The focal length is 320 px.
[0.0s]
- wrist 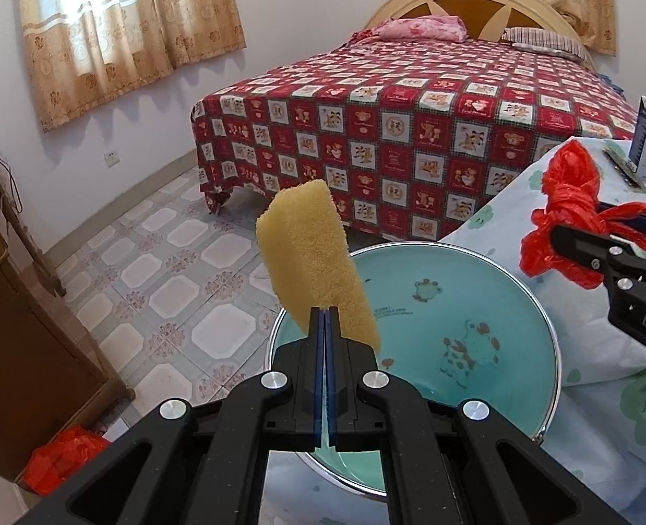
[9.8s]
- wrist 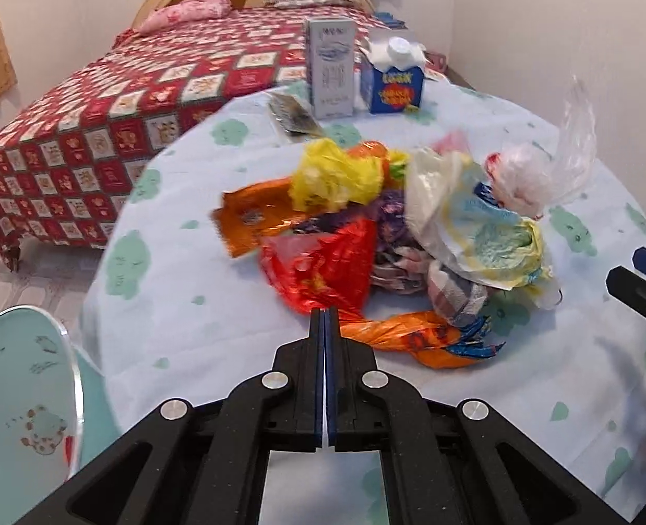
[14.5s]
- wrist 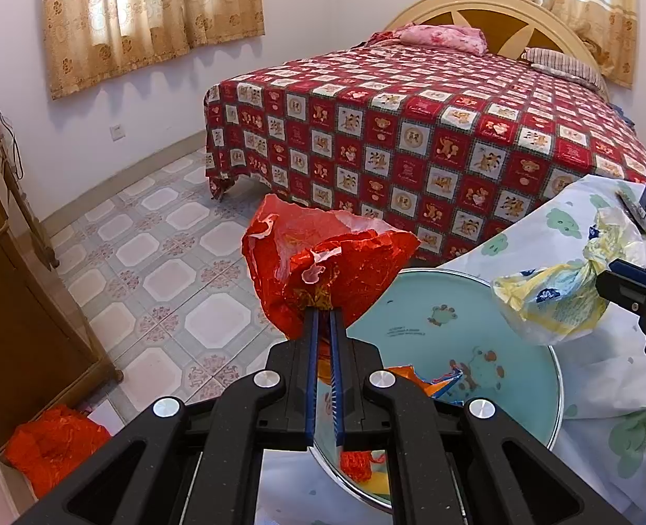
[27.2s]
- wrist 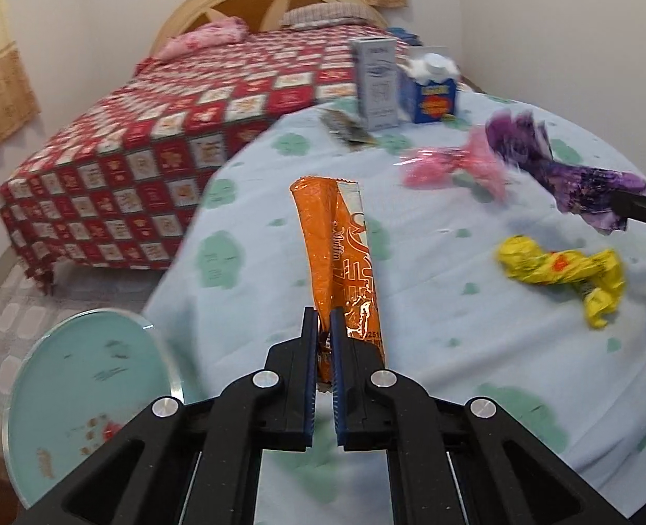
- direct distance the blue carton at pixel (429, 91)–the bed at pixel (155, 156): 61.5 cm.
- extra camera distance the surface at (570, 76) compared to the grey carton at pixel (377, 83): 59.2 cm.
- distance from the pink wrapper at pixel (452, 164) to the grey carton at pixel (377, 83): 16.8 cm.
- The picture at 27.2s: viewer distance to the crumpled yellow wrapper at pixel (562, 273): 18.4 cm.
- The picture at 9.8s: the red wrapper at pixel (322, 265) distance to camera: 17.7 cm.
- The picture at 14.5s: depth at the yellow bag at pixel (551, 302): 17.5 cm.
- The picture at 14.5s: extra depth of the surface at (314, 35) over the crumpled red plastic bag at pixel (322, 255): 222.0 cm.
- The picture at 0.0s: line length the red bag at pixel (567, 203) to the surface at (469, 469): 15.7 cm.
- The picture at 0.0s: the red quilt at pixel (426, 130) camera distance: 69.7 cm.
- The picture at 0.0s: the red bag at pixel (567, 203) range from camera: 14.1 cm.
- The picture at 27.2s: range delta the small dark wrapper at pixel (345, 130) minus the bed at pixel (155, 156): -26.5 cm.
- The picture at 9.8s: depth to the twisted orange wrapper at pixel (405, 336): 16.5 cm.
